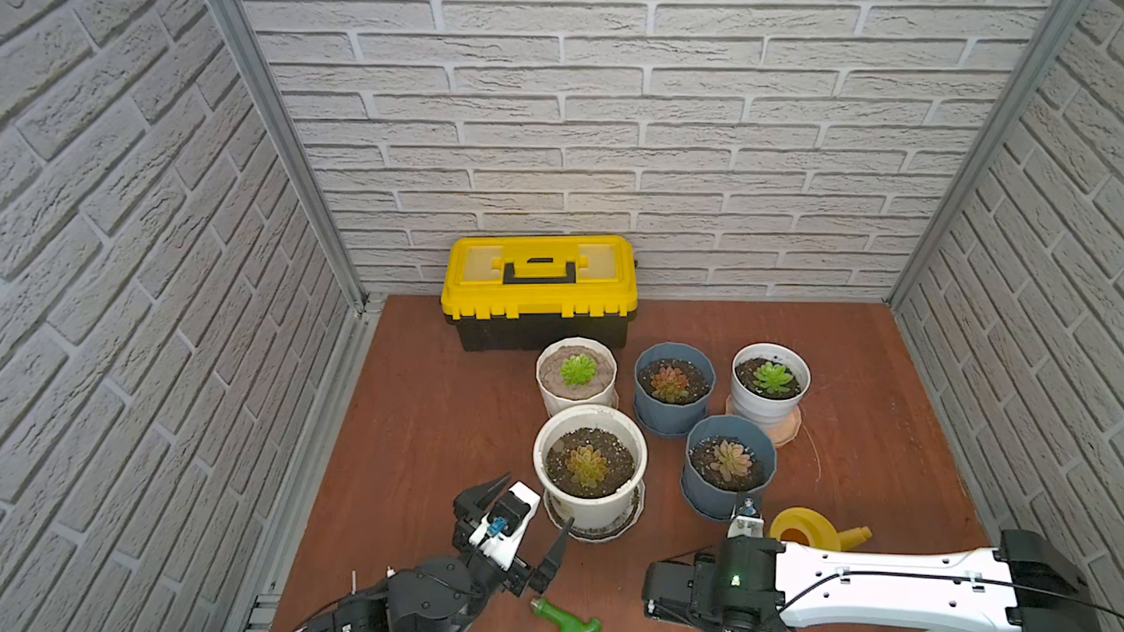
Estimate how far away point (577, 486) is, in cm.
85.1
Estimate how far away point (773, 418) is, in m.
0.967
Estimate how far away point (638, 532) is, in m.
0.904
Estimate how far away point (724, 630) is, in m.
0.517
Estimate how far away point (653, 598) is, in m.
0.582
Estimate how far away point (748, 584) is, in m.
0.513
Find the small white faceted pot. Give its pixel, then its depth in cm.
(570, 372), 94.9 cm
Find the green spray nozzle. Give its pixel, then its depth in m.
(572, 631), 0.797 m
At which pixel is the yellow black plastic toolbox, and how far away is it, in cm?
(521, 300), 101.8 cm
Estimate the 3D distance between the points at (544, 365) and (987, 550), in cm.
68.3
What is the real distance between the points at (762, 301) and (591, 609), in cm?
75.6
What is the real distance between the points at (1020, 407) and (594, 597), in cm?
73.7
